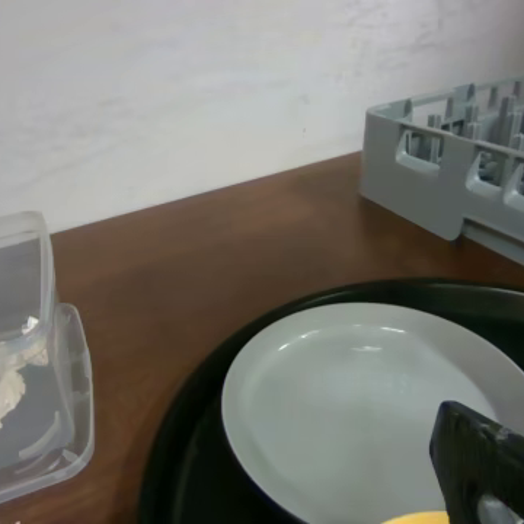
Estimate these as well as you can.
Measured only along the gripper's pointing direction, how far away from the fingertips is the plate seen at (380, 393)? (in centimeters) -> 17.5
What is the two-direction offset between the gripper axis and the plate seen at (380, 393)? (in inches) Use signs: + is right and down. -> (+4.6, +5.7)
